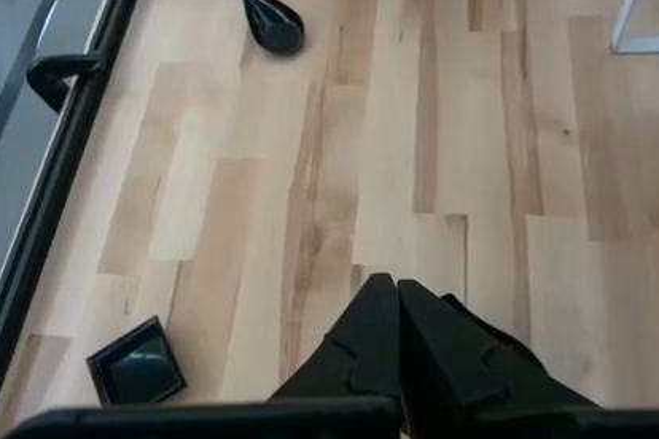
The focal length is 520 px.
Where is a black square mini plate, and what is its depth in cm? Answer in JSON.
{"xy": [132, 369], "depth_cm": 38.2}
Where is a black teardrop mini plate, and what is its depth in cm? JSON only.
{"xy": [274, 21], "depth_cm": 49.9}
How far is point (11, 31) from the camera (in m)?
1.889
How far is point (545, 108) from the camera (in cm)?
42.9
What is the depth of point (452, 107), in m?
0.444
